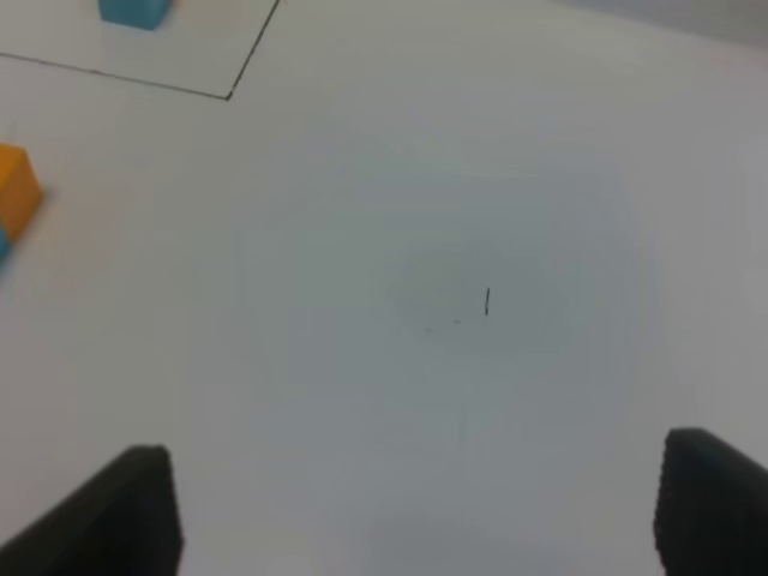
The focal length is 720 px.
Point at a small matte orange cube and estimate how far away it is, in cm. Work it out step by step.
Pixel: (19, 189)
Edge pixels: (20, 234), (21, 148)
Apparent size = √((21 - 20)² + (234 - 148)²) = 86 px
Real size ≈ 5.2 cm
Distance = focal length × real size / apparent size = 720 × 5.2 / 86 = 43.5 cm
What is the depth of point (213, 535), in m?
0.337
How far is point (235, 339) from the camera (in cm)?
40.4
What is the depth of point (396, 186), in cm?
49.3
